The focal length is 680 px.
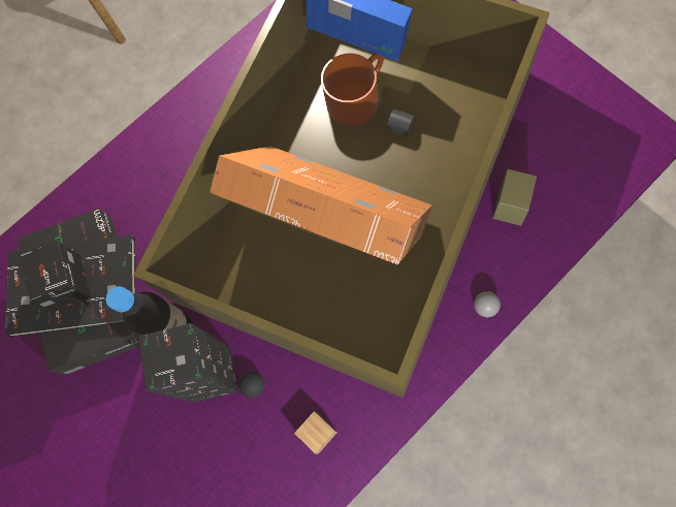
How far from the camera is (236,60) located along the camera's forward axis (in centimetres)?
122.9

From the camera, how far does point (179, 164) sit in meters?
1.180

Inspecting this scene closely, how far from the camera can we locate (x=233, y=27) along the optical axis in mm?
2099

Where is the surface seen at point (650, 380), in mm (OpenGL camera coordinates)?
(790, -321, -1691)

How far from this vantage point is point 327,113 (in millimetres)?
1179

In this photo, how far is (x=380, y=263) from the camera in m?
1.094

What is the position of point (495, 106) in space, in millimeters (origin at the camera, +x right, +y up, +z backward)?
(271, 252, -1154)

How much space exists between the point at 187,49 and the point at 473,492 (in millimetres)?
1510

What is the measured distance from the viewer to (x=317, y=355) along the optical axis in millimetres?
949

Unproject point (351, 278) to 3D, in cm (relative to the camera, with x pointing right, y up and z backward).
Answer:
(2.2, -4.0, -109.1)

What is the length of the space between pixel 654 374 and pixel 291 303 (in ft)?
3.573

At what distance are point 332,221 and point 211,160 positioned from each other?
0.221 metres

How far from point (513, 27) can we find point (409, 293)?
45.0 cm

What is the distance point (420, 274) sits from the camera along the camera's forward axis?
1083 millimetres

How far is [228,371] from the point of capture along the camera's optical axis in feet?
3.373

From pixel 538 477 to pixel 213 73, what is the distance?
120.5 centimetres

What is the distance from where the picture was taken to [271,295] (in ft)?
3.594

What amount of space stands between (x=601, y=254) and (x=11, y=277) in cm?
140.9
